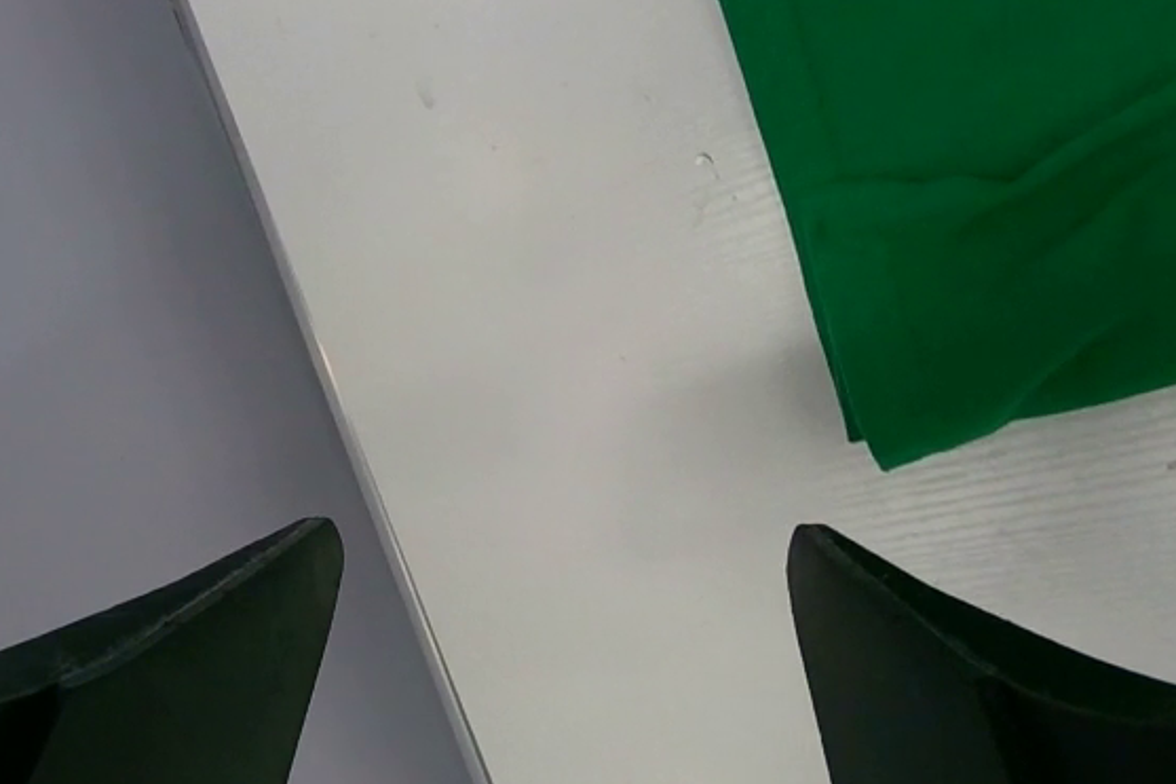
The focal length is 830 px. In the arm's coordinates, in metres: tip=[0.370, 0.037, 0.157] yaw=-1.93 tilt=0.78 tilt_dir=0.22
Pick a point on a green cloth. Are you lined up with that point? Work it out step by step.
Green cloth: at (1016, 119)
Going straight down, the gripper lands at: (780, 396)
Offset right in the image ≈ 0.060 m
Offset up in the image ≈ 0.081 m
Image right, in the arm's axes = (cos(yaw), sin(yaw)) = (cos(-1.93), sin(-1.93)) = (-0.352, -0.936)
Image up, in the arm's axes = (-sin(yaw), cos(yaw)) = (0.936, -0.352)
Move = offset right × image right + offset up × image up = 0.060 × (-0.352, -0.936) + 0.081 × (0.936, -0.352) = (0.055, -0.085) m
New position = tip + move = (0.370, 0.037) + (0.055, -0.085) = (0.425, -0.048) m
Length of the move = √(0.055² + (-0.085)²) = 0.101 m
Lined up (within 0.02 m)? 0.101 ≥ 0.02, so no
